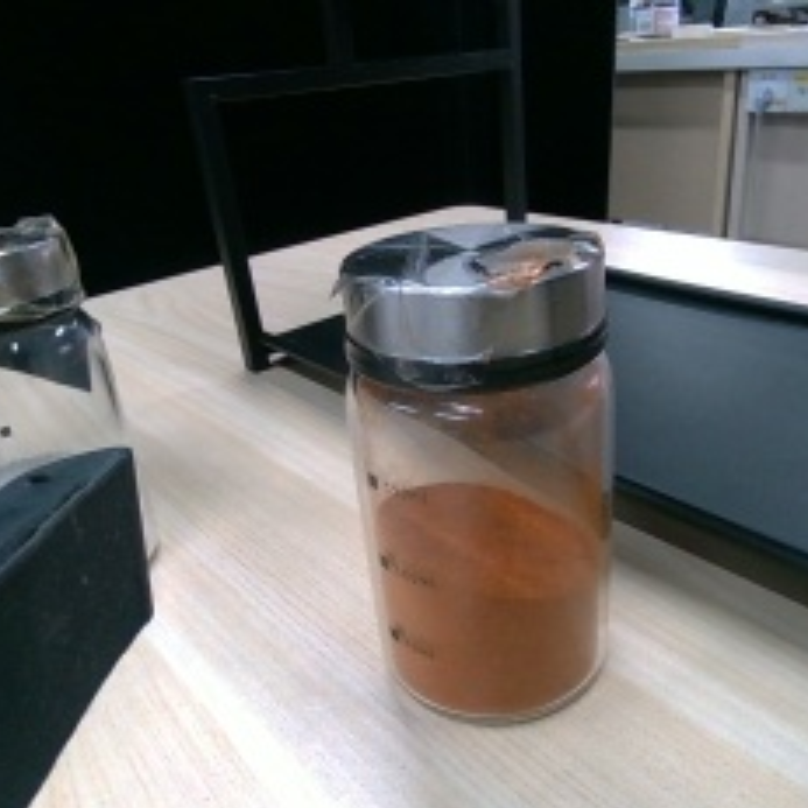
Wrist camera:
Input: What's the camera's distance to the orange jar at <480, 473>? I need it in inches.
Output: Around 6.4 inches.
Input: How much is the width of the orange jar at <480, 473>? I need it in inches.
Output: I'd estimate 2.4 inches.
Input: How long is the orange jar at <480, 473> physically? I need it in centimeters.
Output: Around 12.4 centimeters, longest side.
